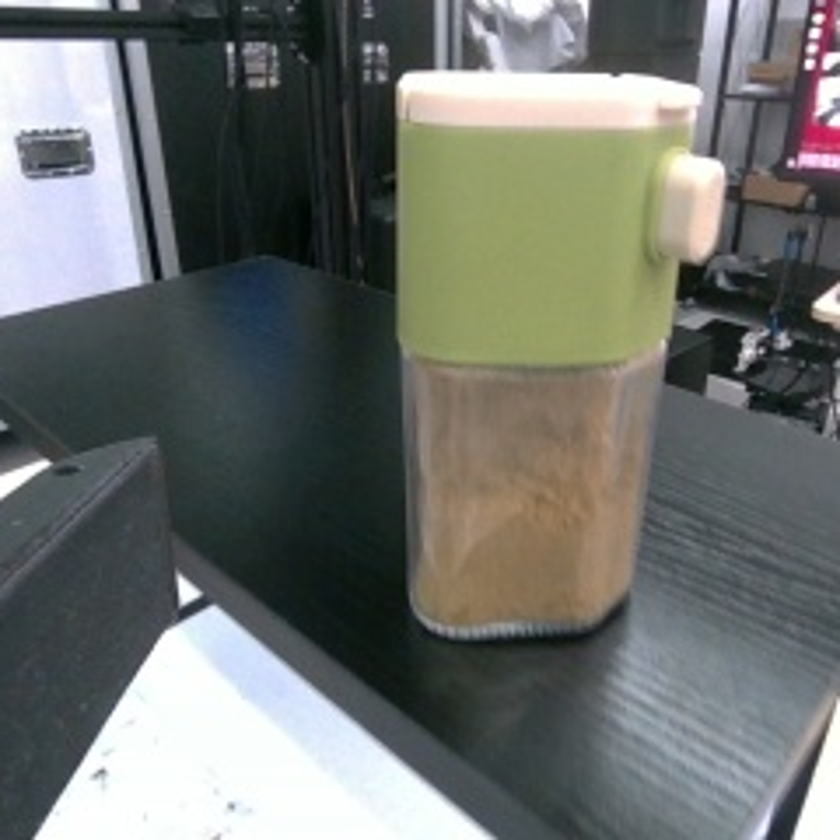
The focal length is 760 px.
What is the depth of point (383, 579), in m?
0.204
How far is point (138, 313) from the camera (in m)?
0.394
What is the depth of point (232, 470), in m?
0.255
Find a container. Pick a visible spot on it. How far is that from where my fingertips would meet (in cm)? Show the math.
Where the fingertips would meet: pixel (528, 463), depth ≈ 11.2 cm
Container: pixel (558, 194), depth ≈ 13.8 cm
Forward = object depth − fingertip depth = 13.8 − 11.2 = 2.6 cm
Right of the fingertips ≈ 0.8 cm
Down from the fingertips ≈ -4.7 cm
Distance = √(forward² + right² + down²) = √(2.6² + 0.8² + (-4.7)²) = 5.4 cm
